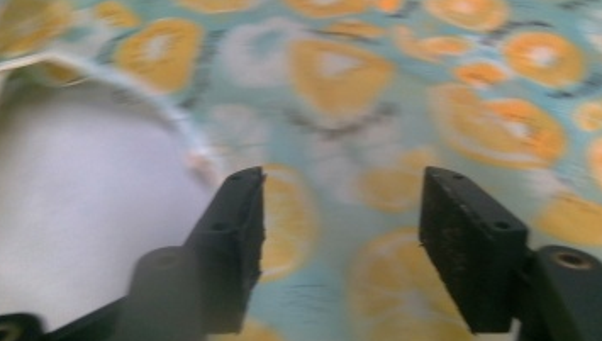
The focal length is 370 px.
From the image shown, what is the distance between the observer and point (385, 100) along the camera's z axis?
0.201 metres

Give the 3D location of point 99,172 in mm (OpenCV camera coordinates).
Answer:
(-102, 1, 188)

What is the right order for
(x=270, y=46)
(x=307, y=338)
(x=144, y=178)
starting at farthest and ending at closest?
(x=270, y=46) > (x=144, y=178) > (x=307, y=338)

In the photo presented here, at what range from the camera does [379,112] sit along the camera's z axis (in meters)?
0.197

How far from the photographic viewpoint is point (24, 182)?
0.615ft

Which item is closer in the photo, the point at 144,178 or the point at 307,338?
the point at 307,338

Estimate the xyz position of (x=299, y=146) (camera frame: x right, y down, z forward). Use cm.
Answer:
(-0.1, -1.2, 18.7)

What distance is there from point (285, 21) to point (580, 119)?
182mm

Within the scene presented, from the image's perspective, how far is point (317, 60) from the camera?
0.221 m

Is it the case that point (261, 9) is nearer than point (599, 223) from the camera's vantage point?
No

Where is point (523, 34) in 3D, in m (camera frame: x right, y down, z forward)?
(0.146, -0.089, 0.237)

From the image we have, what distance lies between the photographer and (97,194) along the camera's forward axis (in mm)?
180

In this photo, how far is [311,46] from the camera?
0.228 m

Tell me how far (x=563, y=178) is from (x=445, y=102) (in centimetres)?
6.9

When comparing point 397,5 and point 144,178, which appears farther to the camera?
point 397,5

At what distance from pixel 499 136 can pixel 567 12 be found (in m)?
0.131

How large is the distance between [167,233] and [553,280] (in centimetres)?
14.7

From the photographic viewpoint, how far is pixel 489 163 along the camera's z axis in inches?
6.93

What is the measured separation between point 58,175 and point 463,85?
0.741 ft

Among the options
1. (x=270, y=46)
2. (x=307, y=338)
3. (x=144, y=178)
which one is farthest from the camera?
(x=270, y=46)

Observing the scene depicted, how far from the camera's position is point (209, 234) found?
71mm

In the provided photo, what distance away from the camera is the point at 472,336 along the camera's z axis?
132mm
